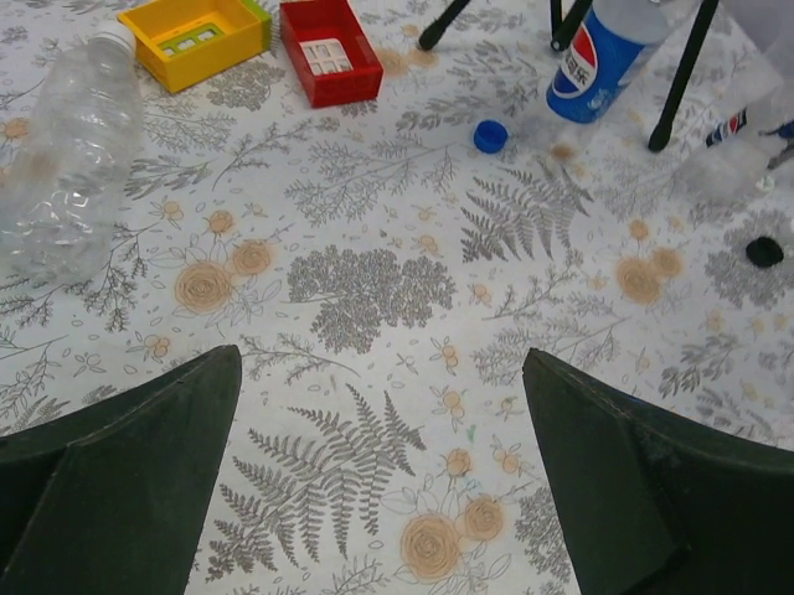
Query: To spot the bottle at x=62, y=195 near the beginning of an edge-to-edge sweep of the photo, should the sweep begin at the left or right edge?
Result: left
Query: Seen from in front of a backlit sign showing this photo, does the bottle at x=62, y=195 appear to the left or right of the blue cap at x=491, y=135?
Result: left
